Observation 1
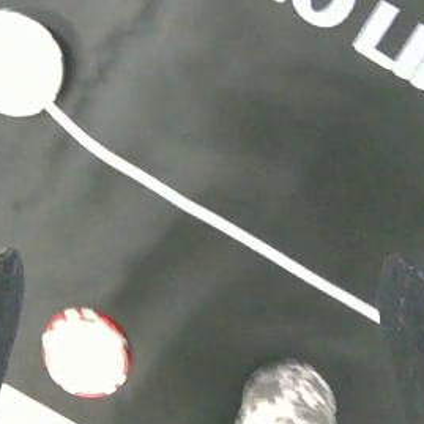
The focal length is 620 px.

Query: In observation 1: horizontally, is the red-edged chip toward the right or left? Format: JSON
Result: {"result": "left"}
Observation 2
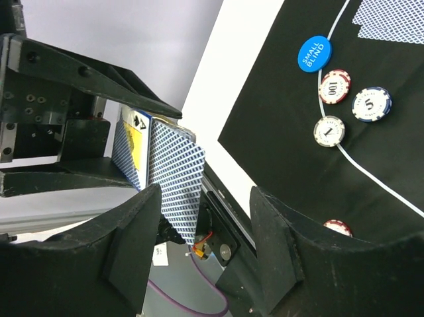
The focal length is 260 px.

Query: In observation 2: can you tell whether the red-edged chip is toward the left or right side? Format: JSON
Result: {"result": "right"}
